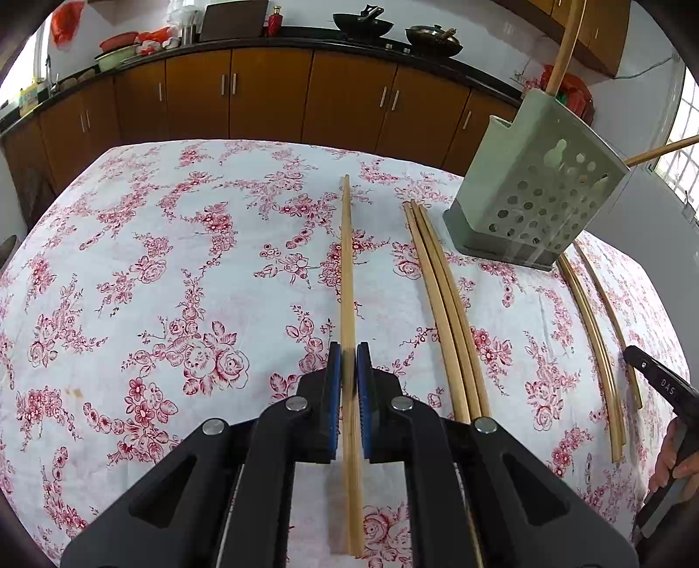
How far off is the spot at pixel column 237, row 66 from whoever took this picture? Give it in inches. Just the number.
33.5
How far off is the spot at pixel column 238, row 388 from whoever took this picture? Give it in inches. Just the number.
4.3
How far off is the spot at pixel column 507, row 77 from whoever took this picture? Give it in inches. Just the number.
48.2
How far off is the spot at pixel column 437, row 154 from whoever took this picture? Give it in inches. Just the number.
49.6
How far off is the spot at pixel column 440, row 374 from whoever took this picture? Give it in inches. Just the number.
5.3
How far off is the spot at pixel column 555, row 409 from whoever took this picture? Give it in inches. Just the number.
5.0
